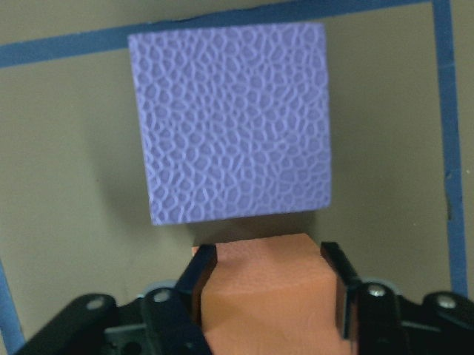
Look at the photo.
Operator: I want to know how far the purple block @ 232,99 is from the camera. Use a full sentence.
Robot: The purple block @ 232,99 appears at a camera distance of 0.106 m.
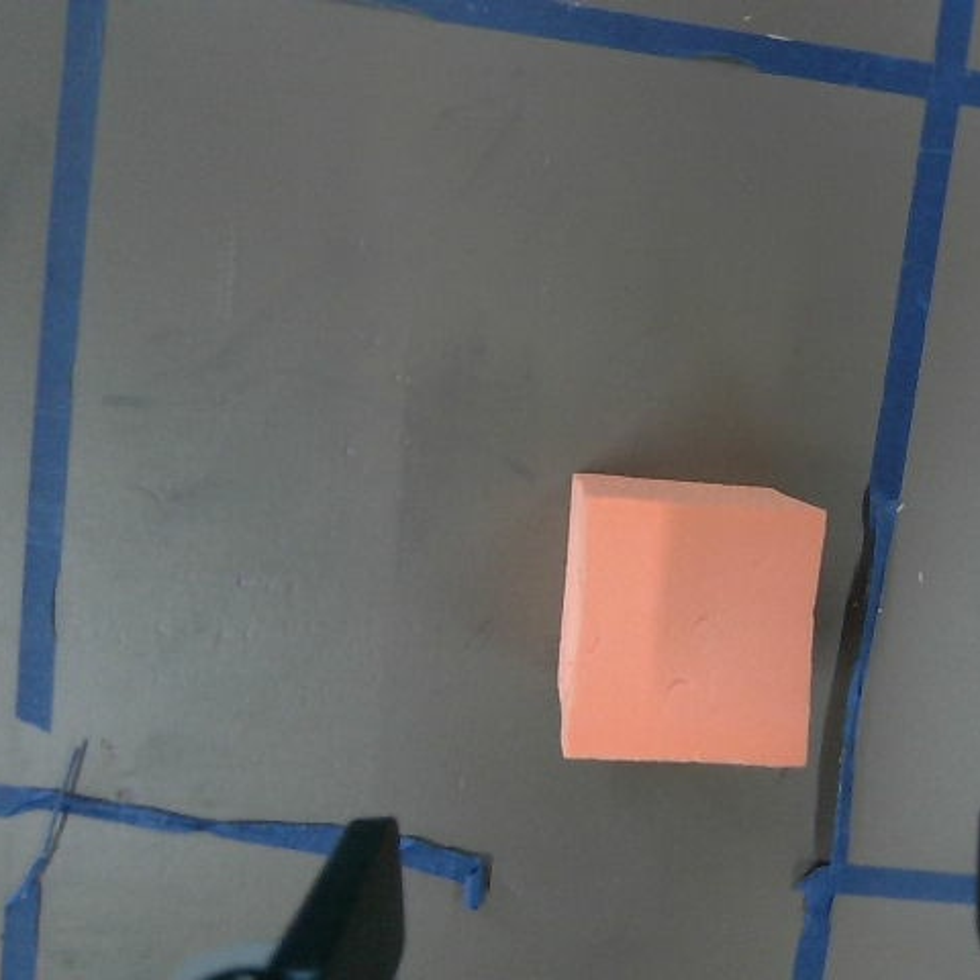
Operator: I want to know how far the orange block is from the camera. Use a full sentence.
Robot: The orange block appears at a camera distance of 0.217 m.
